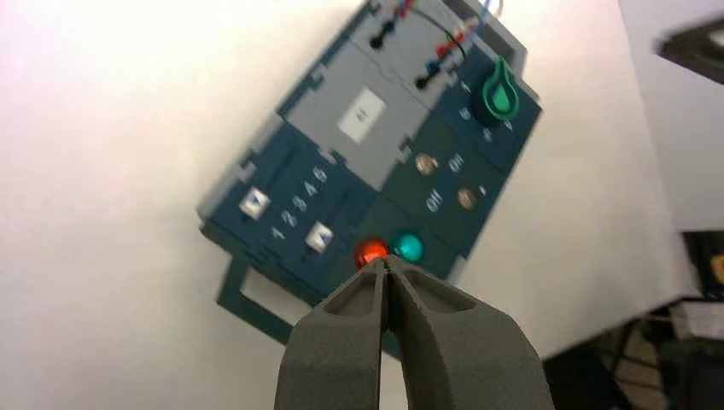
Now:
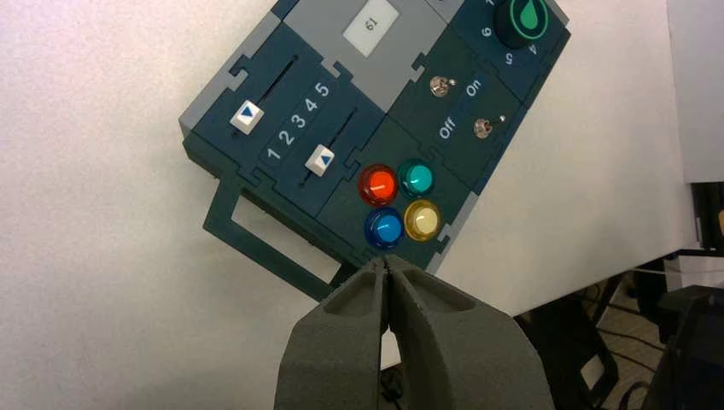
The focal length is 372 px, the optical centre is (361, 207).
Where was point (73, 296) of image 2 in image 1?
[96, 367]
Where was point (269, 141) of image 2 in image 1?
[274, 222]
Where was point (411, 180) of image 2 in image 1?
[402, 248]
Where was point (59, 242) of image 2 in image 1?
[86, 316]
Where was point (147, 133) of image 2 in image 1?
[167, 215]
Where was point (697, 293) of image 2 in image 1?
[693, 343]
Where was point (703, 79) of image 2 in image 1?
[677, 135]
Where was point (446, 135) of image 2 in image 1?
[432, 207]
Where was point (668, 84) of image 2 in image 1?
[646, 140]
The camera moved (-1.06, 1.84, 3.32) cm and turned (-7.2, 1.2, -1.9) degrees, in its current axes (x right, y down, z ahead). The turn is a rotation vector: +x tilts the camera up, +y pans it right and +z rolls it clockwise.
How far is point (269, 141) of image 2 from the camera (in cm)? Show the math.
Match in image 1: (274, 222)
Lens distortion: small
With the camera's turn undone = (274, 222) rotated by (7.2, -1.2, 1.9) degrees = (266, 172)
Disparity in y = 172 - 141 = 31 px
Pixels from centre = 172 - 207 = -35 px
Depth = (focal length · move down - pixels from centre · move ahead) / disparity = (372 · 1.84 - (-35) · 3.32) / 31 = (684.48 - (-116.2)) / 31 = 800.68 / 31 = 25.8 cm
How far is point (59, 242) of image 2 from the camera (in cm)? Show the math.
Match in image 1: (86, 316)
Lens distortion: small
With the camera's turn undone = (86, 316) rotated by (7.2, -1.2, 1.9) degrees = (79, 259)
Disparity in x = 79 - 59 = 20 px
Pixels from centre = 79 - 361 = -282 px
Depth = (focal length · move right - pixels from centre · move ahead) / disparity = (372 · (-1.06) - (-282) · 3.32) / 20 = (-394.32 - (-936.24)) / 20 = 541.92 / 20 = 27.1 cm
